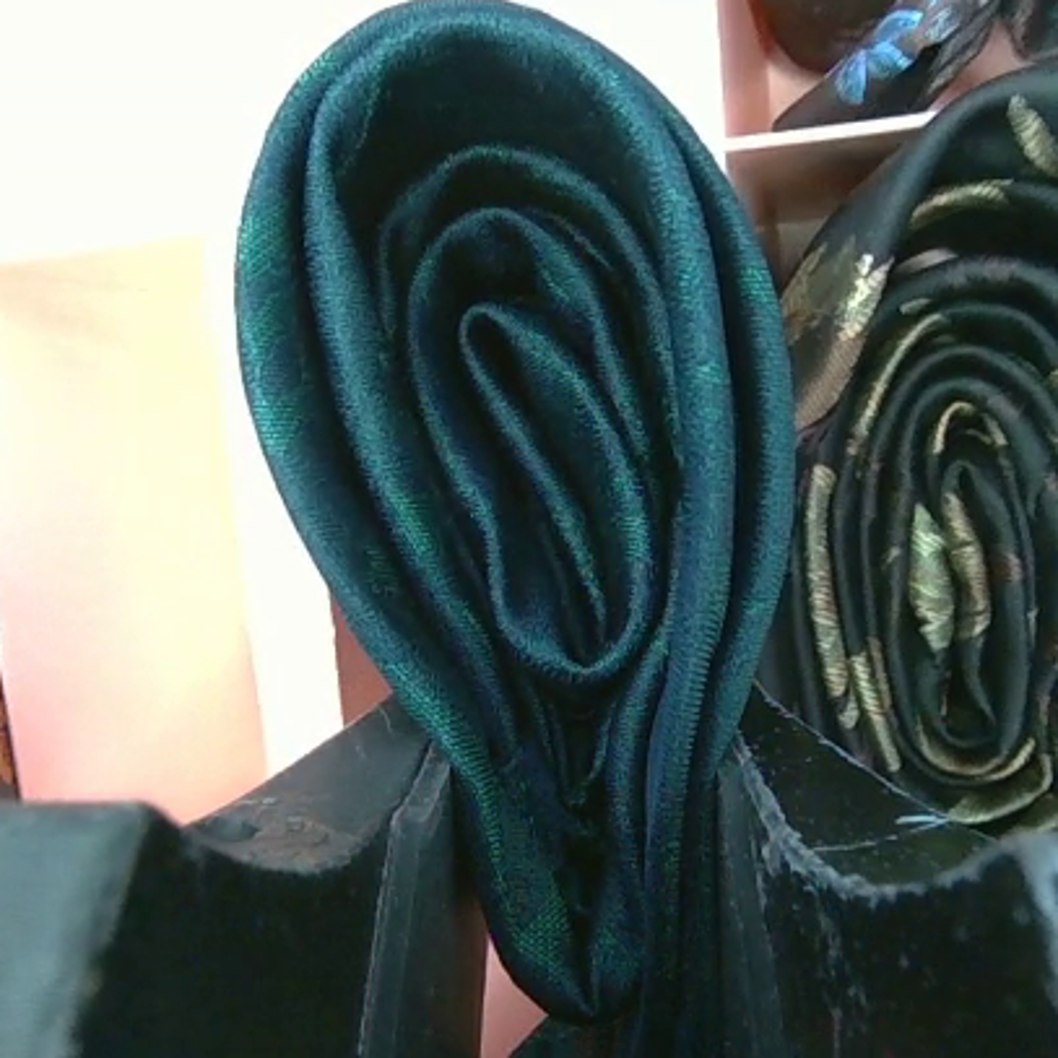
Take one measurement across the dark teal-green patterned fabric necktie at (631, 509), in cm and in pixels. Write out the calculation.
Actual size ≈ 4.4 cm
Edges: (362, 638), (791, 433)
Size in the image = √((791 − 362)² + (638 − 433)²) = 475 px
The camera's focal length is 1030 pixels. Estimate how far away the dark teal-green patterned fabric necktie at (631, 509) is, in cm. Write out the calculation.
Distance = focal length × actual size ÷ size in the image = 1030 × 4.4 ÷ 475 = 9.5 cm
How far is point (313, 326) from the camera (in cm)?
9.3
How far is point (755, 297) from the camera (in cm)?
9.2
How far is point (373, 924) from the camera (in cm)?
6.2
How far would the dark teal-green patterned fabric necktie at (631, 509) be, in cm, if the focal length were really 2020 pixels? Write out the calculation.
Distance = focal length × actual size ÷ size in the image = 2020 × 4.4 ÷ 475 = 18.7 cm
